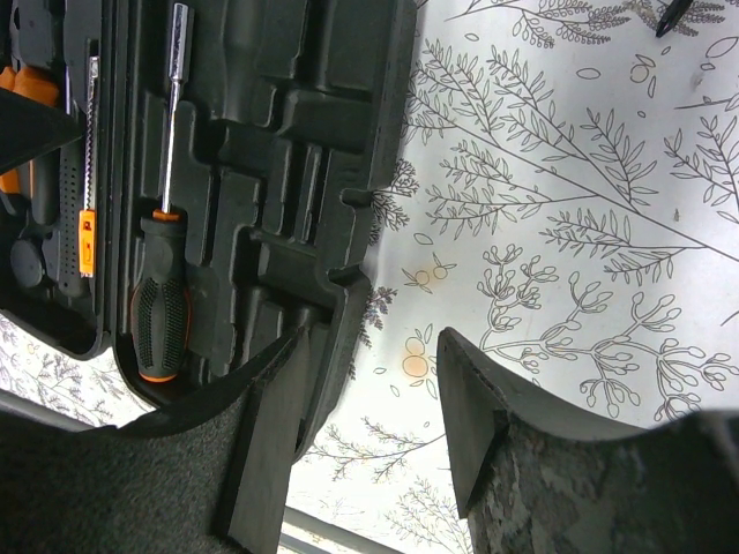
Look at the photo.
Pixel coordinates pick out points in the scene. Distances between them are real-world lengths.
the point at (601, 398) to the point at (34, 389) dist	42.8 centimetres
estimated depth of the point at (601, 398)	18.2 centimetres
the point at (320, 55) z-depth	18.5 centimetres
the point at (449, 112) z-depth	18.7 centimetres
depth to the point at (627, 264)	16.9 centimetres
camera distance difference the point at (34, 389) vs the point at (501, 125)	19.7 centimetres
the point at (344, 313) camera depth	19.1 centimetres
